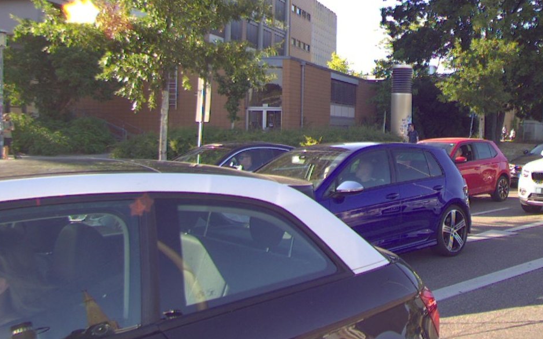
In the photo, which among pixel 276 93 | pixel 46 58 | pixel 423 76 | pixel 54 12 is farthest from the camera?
pixel 423 76

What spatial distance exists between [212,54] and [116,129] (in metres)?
23.3

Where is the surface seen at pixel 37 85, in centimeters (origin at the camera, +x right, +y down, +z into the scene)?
(-1091, -386, 2852)

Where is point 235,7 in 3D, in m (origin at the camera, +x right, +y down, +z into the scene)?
(-0.68, -3.02, 11.05)

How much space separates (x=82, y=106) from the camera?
33571 mm

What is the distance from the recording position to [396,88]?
25247mm

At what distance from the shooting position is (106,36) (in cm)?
1078

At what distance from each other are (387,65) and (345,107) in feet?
32.7

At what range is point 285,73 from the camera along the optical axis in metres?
30.2

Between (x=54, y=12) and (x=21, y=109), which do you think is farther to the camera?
(x=21, y=109)

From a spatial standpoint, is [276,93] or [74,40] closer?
[74,40]

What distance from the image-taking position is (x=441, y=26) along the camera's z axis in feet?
120

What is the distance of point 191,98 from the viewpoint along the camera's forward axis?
31.9 m

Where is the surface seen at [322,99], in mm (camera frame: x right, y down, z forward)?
(3148, -4119, 34649)

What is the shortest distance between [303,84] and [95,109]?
464 inches

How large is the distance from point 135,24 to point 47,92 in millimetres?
20437

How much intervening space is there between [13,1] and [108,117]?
727 cm

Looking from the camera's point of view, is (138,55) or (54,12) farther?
(138,55)

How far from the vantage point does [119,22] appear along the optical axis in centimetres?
994

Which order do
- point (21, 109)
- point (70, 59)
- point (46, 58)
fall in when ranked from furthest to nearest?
1. point (21, 109)
2. point (46, 58)
3. point (70, 59)

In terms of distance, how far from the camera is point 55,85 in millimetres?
29635

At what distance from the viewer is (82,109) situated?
33.7 metres

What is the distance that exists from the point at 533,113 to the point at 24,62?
43.1 meters
